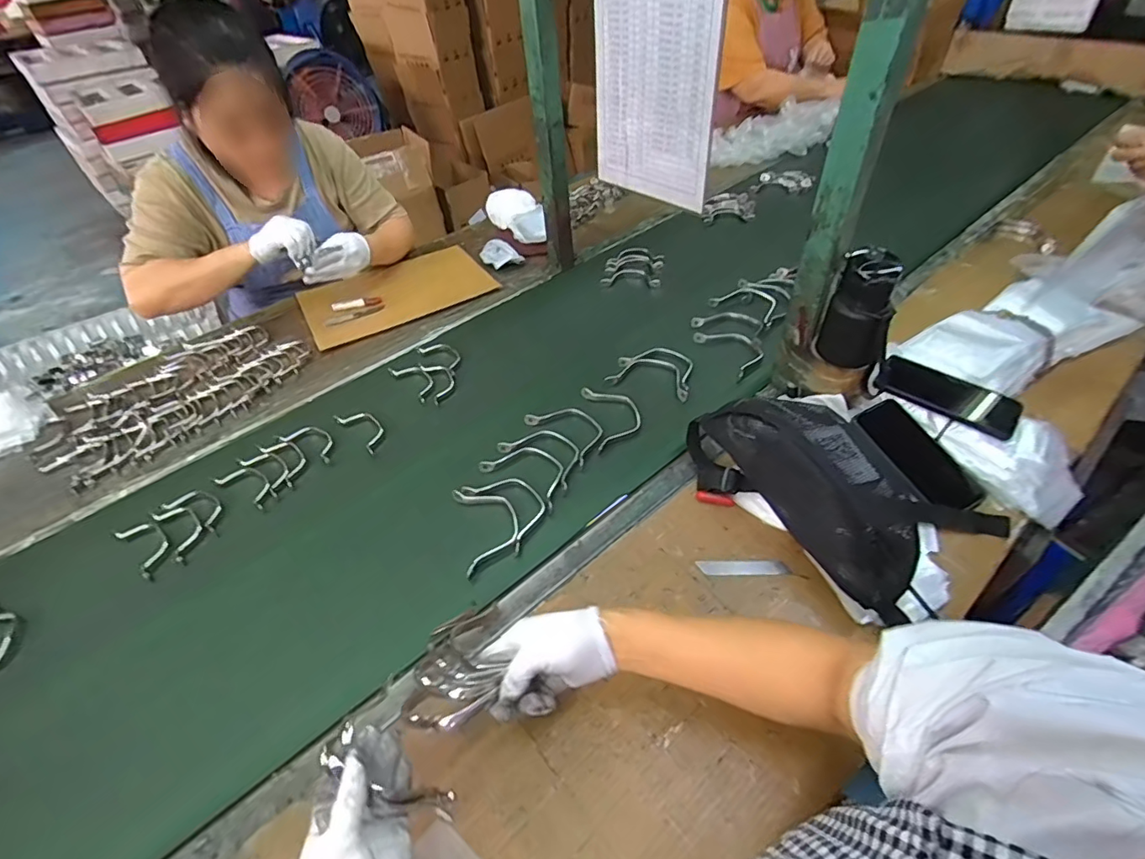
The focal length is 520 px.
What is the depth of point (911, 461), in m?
0.668
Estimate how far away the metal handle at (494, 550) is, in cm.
65.8
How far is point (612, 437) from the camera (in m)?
0.781
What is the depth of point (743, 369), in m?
0.848
